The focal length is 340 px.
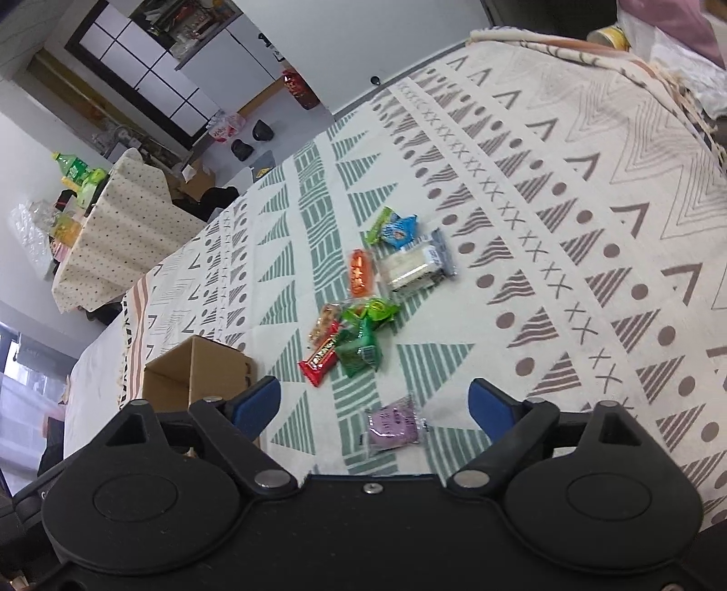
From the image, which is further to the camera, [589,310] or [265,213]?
[265,213]

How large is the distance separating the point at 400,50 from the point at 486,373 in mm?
1549

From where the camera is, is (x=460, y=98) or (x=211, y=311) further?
(x=211, y=311)

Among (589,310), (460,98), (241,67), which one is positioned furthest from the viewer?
(241,67)

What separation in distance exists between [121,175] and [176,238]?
28.8 cm

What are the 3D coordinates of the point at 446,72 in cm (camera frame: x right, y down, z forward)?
(12.9, -39.3, 48.3)

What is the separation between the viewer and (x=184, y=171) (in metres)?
1.968

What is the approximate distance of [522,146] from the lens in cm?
34.8

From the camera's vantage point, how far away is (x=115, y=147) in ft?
7.018

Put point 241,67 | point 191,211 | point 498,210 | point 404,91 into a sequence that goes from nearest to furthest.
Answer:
point 498,210 < point 404,91 < point 191,211 < point 241,67

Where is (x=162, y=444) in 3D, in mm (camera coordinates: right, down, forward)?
(-48, 33, 61)

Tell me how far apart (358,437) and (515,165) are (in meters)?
0.339

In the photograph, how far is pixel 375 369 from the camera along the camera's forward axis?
0.318 meters

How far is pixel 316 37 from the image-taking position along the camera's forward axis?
1.125 metres

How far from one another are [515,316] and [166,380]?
1.542ft

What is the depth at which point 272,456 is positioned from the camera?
1.151 ft

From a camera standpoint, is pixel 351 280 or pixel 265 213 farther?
pixel 265 213

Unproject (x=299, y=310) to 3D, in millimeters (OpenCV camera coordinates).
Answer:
(-94, 14, 427)

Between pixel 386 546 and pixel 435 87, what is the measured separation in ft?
1.961

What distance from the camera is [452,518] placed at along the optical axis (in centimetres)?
4.6

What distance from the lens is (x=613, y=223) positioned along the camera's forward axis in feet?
0.838

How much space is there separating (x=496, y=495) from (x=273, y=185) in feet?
2.169

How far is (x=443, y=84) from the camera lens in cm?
47.3
